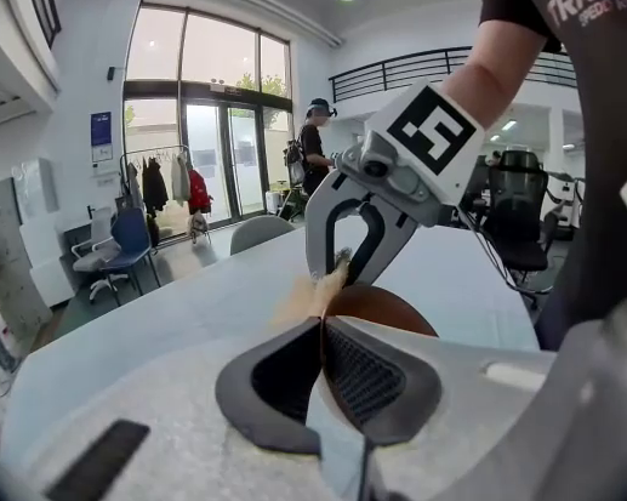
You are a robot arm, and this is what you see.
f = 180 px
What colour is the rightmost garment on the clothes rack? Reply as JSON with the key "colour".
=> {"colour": "red"}
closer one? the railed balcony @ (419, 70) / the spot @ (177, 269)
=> the spot @ (177, 269)
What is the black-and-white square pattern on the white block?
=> A fiducial marker
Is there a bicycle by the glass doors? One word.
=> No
